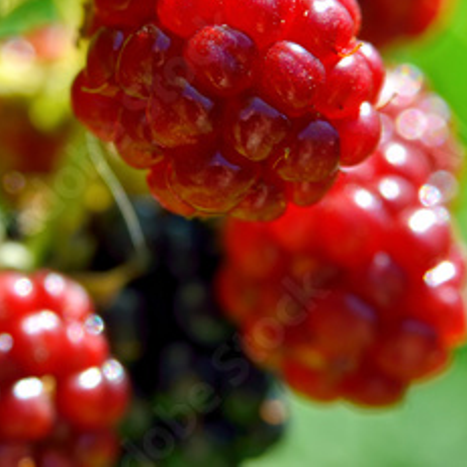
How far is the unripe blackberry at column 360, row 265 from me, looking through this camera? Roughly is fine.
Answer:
About 0.12 m
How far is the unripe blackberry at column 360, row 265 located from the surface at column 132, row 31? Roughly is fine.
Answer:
About 0.03 m
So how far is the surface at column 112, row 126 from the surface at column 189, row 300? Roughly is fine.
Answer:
About 0.03 m
